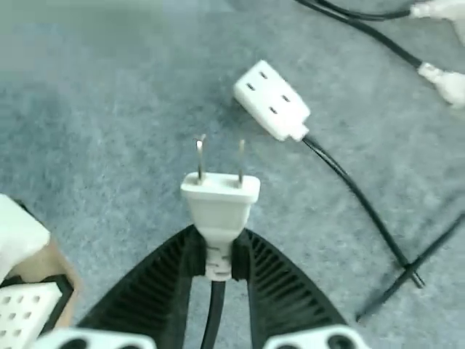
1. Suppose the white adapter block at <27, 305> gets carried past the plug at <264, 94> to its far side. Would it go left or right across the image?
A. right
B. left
A
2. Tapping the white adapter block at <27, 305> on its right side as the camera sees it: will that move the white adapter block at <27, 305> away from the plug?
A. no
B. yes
B
